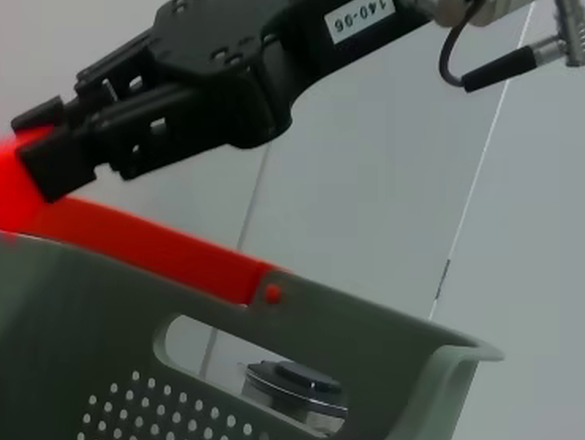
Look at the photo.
How far does pixel x=7, y=312 lie from the point of view of this shot? Reply in plain English.
Answer: Pixel x=7, y=312 lies at roughly 47.1cm from the camera.
Pixel x=247, y=211 or pixel x=38, y=57, which one's closer? Reply in plain English.
Answer: Comparing how far pixel x=38, y=57 and pixel x=247, y=211 are from the camera, the nearer is pixel x=38, y=57.
How far does pixel x=135, y=68 sit from pixel x=247, y=211? Reply in plain English.
Answer: Pixel x=247, y=211 and pixel x=135, y=68 are 26.9cm apart.
Depth estimate for pixel x=135, y=68, please. Reply in plain English.
Answer: From the lens, pixel x=135, y=68 is about 39.8cm away.
How far away from the viewer does pixel x=18, y=16 sit? Reply in plain English.
Answer: Measured from the camera, pixel x=18, y=16 is 47.3cm away.
Tell me the distance from the camera to pixel x=302, y=306. Reply in plain English.
Answer: The camera sees pixel x=302, y=306 at a depth of 42.9cm.
